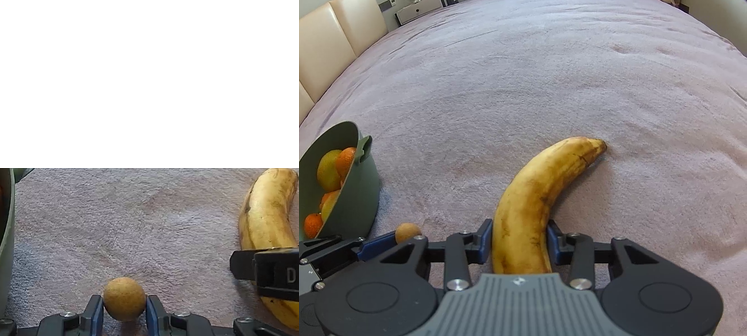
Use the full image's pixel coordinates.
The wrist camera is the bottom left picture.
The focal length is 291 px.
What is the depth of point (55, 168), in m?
0.243
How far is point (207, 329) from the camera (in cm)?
9.3
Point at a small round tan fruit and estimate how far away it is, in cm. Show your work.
Pixel: (125, 298)
Endpoints: (122, 276), (127, 321)
Apparent size = sqrt((127 - 122)**2 + (321 - 276)**2) = 45 px
Actual size ~ 2.4 cm
Depth = focal length * actual size / apparent size = 291 * 2.4 / 45 = 15.5 cm
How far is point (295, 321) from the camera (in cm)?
15.3
